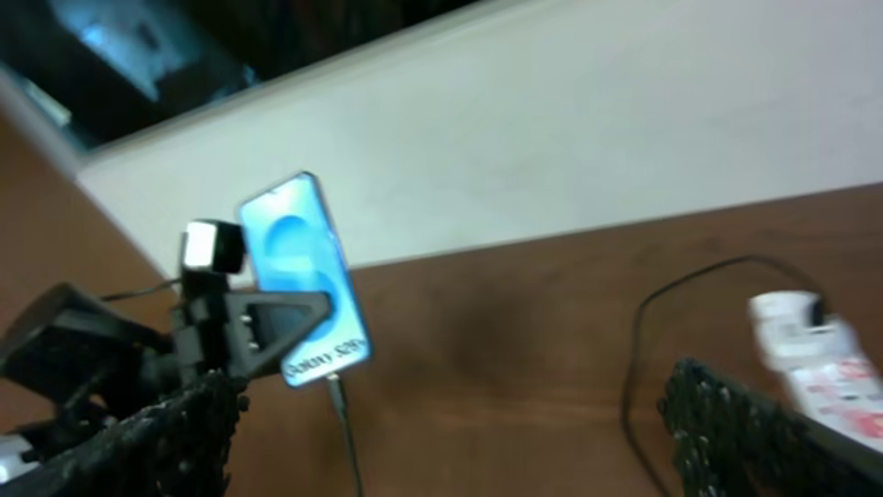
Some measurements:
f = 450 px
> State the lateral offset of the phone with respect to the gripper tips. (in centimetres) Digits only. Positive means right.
-11.0
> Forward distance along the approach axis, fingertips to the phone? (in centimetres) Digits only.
23.8
